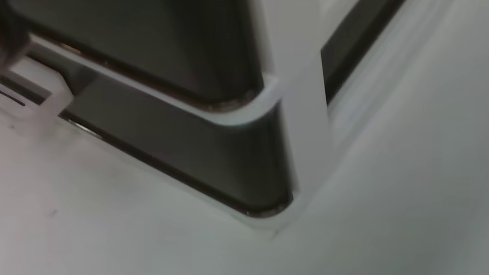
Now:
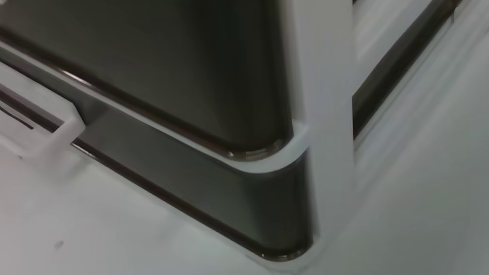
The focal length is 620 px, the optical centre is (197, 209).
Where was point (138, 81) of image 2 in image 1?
[117, 41]
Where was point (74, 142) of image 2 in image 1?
[64, 114]
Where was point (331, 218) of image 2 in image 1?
[308, 174]
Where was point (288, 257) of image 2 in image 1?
[269, 213]
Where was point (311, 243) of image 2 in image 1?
[291, 199]
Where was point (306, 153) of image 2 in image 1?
[278, 105]
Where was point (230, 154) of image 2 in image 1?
[204, 106]
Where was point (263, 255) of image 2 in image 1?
[247, 213]
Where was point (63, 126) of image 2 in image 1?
[51, 97]
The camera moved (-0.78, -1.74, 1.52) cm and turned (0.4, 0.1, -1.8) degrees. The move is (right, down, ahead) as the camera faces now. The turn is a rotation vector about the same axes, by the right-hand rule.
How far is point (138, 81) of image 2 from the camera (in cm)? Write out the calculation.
Match in image 1: (117, 41)
Lens distortion: small
With the camera's turn undone = (117, 41) rotated by (-0.4, -0.1, 1.8) degrees = (121, 43)
Parallax in y = 43 − 81 = -38 px
Pixels from centre = 43 − 209 = -166 px
Depth = (focal length × move down − pixels from centre × move ahead) ÷ parallax = (620 × (-1.74) − (-166) × 1.52) ÷ (-38) = (-1078.8 − (-252.32)) ÷ (-38) = -826.48 ÷ (-38) = 21.7 cm
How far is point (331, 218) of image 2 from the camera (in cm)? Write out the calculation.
Match in image 1: (308, 174)
Lens distortion: small
With the camera's turn undone = (308, 174) rotated by (-0.4, -0.1, 1.8) degrees = (308, 182)
Parallax in y = 182 − 218 = -36 px
Pixels from centre = 182 − 209 = -27 px
Depth = (focal length × move down − pixels from centre × move ahead) ÷ parallax = (620 × (-1.74) − (-27) × 1.52) ÷ (-36) = (-1078.8 − (-41.04)) ÷ (-36) = -1037.76 ÷ (-36) = 28.8 cm
